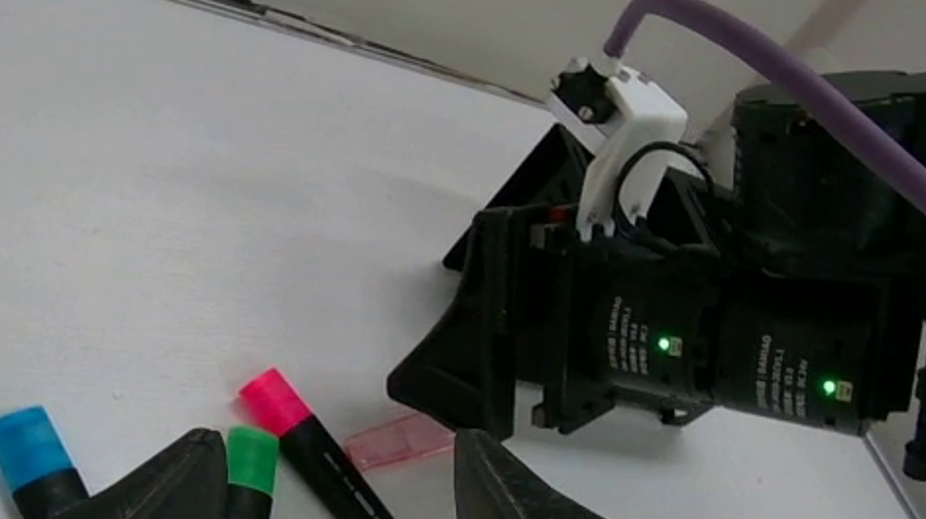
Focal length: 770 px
Which way should I jog the tool to line it up with the blue-capped marker located at (40, 476), left or right?
Answer:
Left.
If the gripper moves 0.2 m in the direction it points, is it still short of the blue-capped marker located at (40, 476), or not?
Answer:
No.
